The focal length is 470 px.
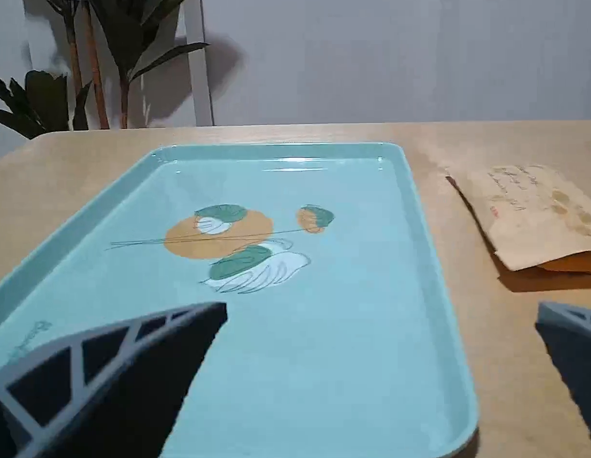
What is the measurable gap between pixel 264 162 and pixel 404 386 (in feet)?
0.980

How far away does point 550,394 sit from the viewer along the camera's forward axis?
0.603 ft

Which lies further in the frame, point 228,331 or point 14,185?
point 14,185

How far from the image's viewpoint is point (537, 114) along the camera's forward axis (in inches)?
55.53

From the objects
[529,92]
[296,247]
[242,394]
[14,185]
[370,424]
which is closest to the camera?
[370,424]

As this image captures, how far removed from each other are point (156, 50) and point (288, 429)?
1410 millimetres

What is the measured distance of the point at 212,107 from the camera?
164.4 cm

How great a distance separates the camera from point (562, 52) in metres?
1.314

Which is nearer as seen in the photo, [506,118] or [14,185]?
[14,185]

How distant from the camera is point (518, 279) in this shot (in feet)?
0.843

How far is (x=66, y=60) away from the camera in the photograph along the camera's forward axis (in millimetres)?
1435

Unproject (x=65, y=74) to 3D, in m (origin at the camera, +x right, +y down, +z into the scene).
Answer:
(-0.714, -0.459, 1.447)

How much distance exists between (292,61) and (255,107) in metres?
0.206

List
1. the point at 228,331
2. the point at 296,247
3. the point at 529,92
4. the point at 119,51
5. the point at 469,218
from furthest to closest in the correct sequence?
the point at 529,92, the point at 119,51, the point at 469,218, the point at 296,247, the point at 228,331

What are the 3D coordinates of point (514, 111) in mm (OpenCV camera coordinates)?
(707, -378, 1418)

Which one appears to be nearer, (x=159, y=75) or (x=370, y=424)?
(x=370, y=424)

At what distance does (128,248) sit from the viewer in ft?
1.049

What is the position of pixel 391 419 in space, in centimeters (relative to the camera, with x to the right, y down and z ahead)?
(3.5, 7.5, 18.2)

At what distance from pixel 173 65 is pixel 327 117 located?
0.531 meters

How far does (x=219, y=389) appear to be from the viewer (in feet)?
0.678

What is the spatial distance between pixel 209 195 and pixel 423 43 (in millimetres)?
1344

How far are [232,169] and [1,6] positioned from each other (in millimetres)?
1607

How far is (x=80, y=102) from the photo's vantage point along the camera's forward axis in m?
1.288
